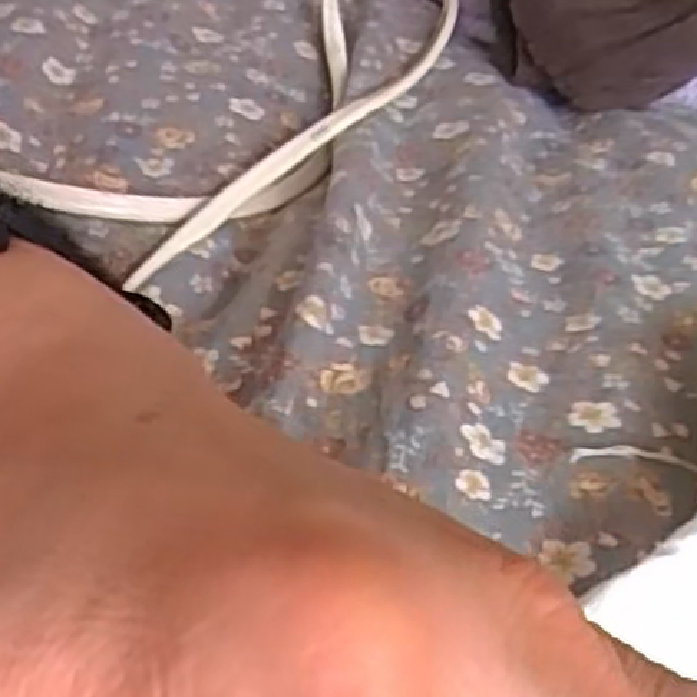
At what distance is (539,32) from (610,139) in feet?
0.159

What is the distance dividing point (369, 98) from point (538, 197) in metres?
0.077

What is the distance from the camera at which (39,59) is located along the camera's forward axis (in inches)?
15.70

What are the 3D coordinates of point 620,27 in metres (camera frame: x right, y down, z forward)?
(0.097, -0.115, 0.399)

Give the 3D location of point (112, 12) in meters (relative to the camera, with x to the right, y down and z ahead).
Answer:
(-0.094, -0.133, 0.436)

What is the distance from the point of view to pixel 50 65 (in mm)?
399

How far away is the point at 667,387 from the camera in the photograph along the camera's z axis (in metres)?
0.298

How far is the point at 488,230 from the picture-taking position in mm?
334

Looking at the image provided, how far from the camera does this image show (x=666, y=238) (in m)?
0.357

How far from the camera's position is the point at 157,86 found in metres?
0.394

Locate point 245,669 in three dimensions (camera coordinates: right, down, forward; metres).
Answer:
(-0.008, 0.026, 0.088)

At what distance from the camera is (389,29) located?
46.2cm

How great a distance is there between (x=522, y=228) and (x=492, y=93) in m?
0.093

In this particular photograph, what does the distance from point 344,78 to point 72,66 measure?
0.103 metres

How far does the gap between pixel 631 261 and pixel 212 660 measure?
27.5 cm

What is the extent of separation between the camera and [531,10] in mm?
412

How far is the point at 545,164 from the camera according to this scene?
39.5cm
